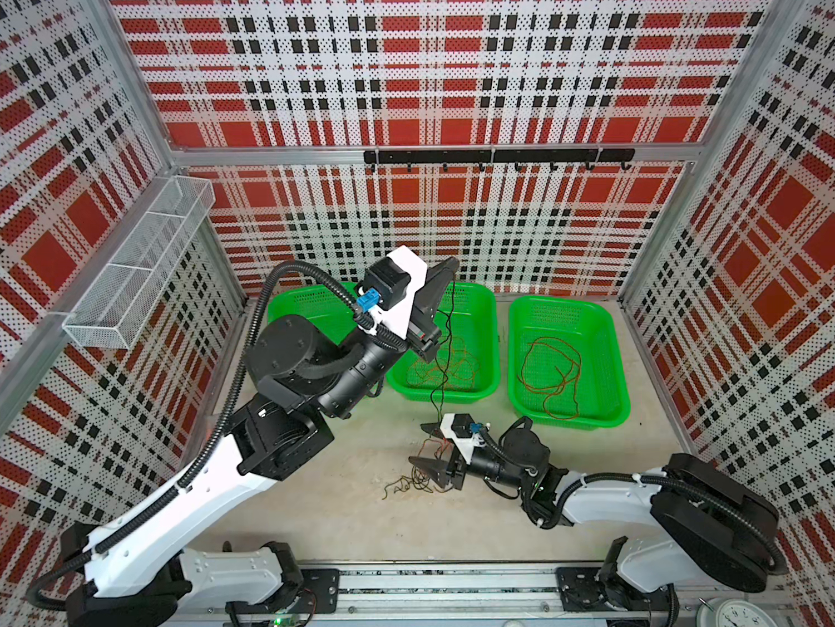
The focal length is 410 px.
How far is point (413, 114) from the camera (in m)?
0.861
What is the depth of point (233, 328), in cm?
123.4
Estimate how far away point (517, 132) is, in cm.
89.5
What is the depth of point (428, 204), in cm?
105.1
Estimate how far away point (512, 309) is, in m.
1.099
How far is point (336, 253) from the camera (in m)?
1.163
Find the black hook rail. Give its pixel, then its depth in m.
(410, 158), 0.897 m
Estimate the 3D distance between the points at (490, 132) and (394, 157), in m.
0.217
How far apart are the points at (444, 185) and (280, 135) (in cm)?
38.9
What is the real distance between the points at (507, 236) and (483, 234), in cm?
6.8
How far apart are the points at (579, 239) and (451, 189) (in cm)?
39.9
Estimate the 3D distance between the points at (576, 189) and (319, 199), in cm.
63.8
